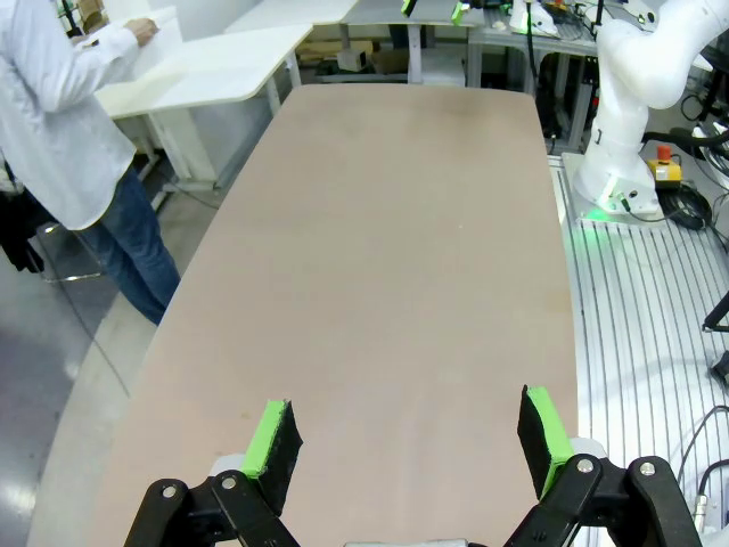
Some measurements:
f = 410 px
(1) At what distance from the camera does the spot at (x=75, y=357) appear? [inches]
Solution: 64.9 in
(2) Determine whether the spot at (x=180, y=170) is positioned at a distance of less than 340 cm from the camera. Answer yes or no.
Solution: Yes
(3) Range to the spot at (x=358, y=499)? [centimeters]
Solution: 41.8 cm
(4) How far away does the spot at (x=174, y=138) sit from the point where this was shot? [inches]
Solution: 81.9 in
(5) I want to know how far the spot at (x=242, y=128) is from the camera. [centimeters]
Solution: 243.1 cm
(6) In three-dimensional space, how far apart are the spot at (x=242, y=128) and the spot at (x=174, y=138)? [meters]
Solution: 0.487 m
